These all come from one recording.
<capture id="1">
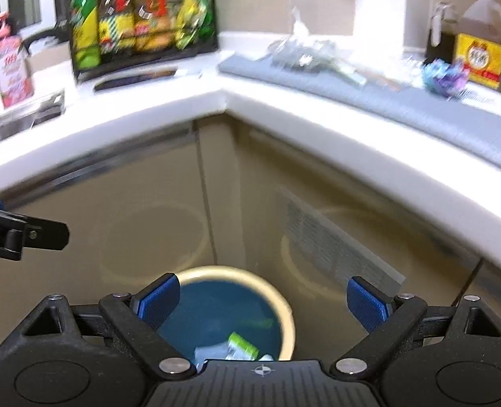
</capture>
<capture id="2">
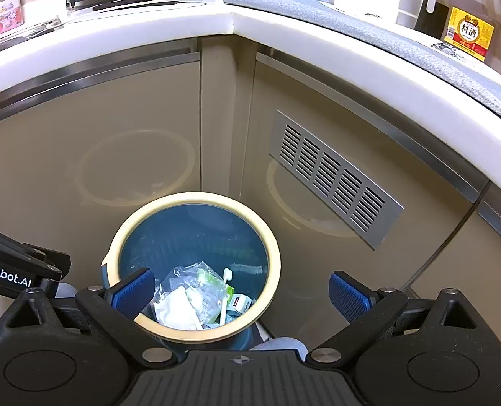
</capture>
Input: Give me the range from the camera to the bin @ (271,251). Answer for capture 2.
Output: 18.5 in
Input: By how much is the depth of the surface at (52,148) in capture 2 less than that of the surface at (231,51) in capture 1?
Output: 17.0 in
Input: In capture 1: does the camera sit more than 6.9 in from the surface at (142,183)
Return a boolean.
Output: true
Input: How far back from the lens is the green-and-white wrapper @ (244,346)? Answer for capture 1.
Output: 24.0 in
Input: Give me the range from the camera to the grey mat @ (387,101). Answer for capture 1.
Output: 11.6 in
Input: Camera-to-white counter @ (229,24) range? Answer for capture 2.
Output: 14.4 in
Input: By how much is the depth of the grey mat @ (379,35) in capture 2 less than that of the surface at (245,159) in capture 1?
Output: 9.0 in
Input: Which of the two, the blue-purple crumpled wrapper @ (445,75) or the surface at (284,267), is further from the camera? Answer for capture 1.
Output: the surface at (284,267)
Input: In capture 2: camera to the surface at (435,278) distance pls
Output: 10.7 in
